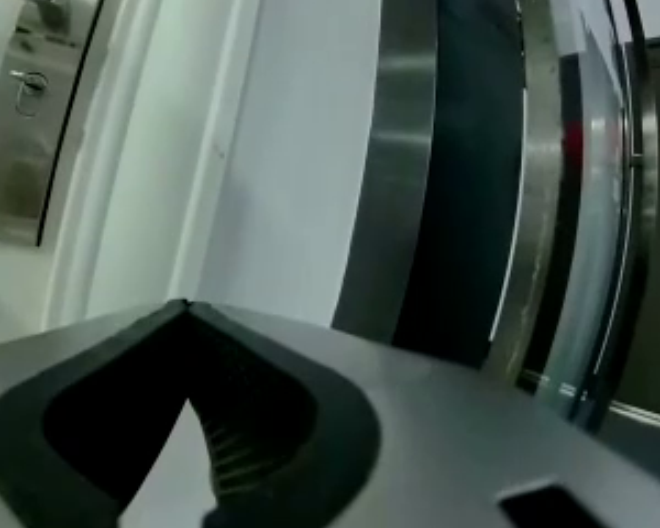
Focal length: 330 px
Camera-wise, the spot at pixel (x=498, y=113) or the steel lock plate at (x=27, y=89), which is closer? steel lock plate at (x=27, y=89)
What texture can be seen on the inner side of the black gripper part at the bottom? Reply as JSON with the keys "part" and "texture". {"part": "black gripper part", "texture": "ridged"}
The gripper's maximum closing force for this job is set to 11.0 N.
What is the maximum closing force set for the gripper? The maximum closing force is set to 11.0 N.
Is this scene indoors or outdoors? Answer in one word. Indoors
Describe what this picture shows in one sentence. A tilted, curved wrist-camera view shows a grey gripper body with black parts in the foreground, a white door frame with a metal lock plate on the left, and silver, black and glassy panels on the right.
